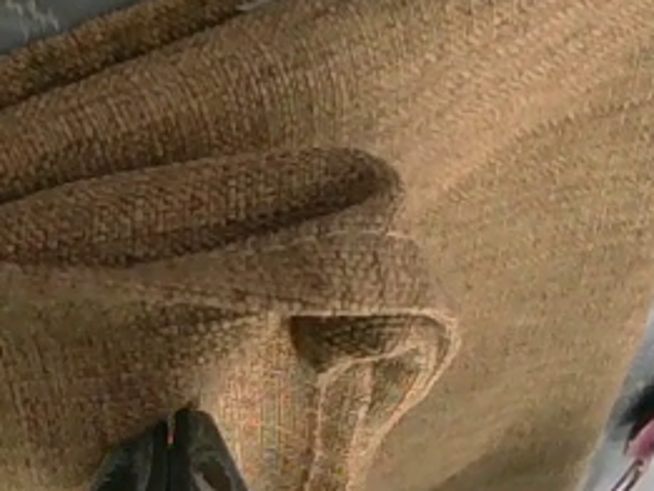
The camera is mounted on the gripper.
(1) Depth to the point at column 487, row 46, please. Round it.
Solution: roughly 16 cm
(2) How distant is the point at column 179, row 479 from the point at column 78, row 414? Round it.
Solution: roughly 3 cm
(3) Could you tell me how far apart the point at column 53, row 316 and the point at column 487, row 46 really are? Round it.
Solution: roughly 8 cm
